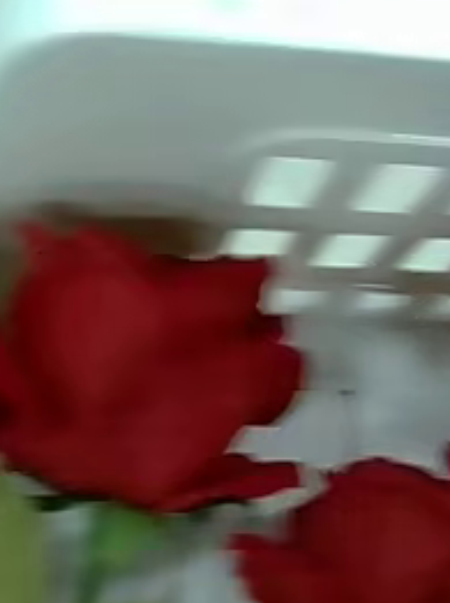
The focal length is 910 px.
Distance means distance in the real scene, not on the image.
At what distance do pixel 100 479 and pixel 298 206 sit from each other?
8.0 cm

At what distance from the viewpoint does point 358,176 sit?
0.209 m

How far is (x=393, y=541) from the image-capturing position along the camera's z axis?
0.202 m

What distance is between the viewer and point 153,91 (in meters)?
0.181

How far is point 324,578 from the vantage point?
8.03 inches

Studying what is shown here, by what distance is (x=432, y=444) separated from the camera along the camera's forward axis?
0.892 ft

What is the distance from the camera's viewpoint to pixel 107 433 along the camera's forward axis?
0.199 metres

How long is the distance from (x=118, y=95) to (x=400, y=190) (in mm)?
74

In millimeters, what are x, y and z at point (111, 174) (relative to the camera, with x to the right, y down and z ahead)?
(-25, -27, 209)

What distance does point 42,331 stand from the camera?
7.89 inches

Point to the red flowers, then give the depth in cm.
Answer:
(388, 583), 20.0 cm

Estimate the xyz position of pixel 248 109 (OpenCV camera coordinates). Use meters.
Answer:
(0.004, -0.036, 0.187)

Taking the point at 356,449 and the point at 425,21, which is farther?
the point at 356,449

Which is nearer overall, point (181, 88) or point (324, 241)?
point (181, 88)

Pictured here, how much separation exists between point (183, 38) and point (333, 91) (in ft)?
0.104

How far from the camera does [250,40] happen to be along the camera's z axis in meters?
0.171
